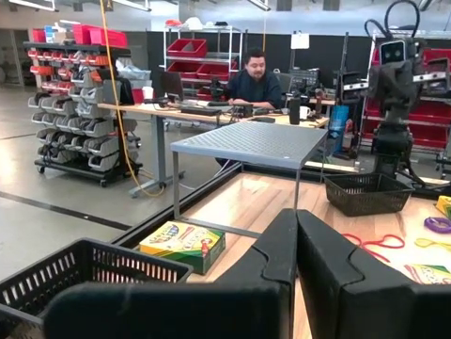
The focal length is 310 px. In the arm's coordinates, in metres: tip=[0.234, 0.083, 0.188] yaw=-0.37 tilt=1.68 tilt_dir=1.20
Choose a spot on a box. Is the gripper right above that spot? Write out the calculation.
Box: pixel (189, 244)
Going straight down, the gripper lands: below the picture
Offset right in the picture ≈ -0.112 m
Offset up in the picture ≈ 0.275 m
Picture right, in the arm's axes = (cos(yaw), sin(yaw)) = (cos(-0.37), sin(-0.37)) = (0.932, -0.362)
Picture up, in the arm's axes = (-sin(yaw), cos(yaw)) = (0.362, 0.932)
Move = offset right × picture right + offset up × picture up = -0.112 × (0.932, -0.362) + 0.275 × (0.362, 0.932) = (-0.005, 0.297) m
New position = tip + move = (0.234, 0.083) + (-0.005, 0.297) = (0.229, 0.380) m
Length of the move = √((-0.005)² + 0.297²) = 0.297 m
Lined up (within 0.02 m)? 0.297 ≥ 0.02, so no
